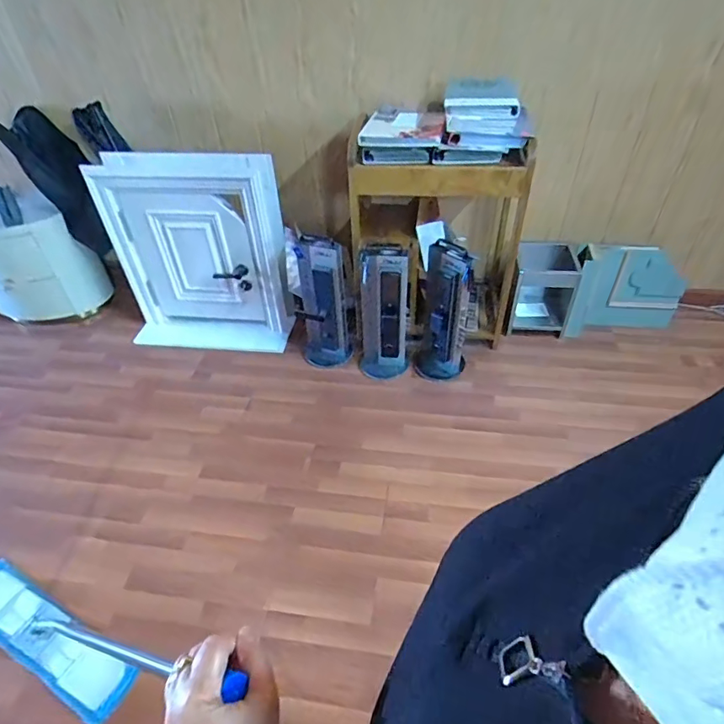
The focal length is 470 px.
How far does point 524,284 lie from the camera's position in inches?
79.08

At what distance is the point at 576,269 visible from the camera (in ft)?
6.53

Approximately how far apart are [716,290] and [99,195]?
8.745ft

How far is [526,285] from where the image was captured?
2008 mm

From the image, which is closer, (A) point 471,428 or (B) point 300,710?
(B) point 300,710

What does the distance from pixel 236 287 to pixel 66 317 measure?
35.37 inches

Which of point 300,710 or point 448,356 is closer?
point 300,710

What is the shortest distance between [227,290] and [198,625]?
4.293 ft

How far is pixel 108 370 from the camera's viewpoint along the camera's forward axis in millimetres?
1992

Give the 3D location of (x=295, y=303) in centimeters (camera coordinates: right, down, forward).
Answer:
(-29.2, -25.5, 207.0)

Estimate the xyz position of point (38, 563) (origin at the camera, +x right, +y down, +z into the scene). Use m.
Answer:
(-0.985, 0.613, 1.443)

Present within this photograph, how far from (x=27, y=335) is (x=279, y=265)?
138.1 centimetres

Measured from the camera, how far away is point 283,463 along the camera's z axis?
165.0 centimetres

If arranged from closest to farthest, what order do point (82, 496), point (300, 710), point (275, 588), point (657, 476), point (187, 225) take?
point (657, 476) < point (300, 710) < point (275, 588) < point (82, 496) < point (187, 225)

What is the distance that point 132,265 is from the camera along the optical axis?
6.677 ft

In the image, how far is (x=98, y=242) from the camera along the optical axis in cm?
220.4

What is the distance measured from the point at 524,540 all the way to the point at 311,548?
49.97 inches

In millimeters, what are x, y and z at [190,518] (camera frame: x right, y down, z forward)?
(-548, 499, 1517)

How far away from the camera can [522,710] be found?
201mm

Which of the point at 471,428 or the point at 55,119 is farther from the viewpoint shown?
the point at 55,119

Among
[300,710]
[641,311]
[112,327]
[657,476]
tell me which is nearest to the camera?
[657,476]

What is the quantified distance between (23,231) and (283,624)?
1.90 m

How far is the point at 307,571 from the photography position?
138.5cm
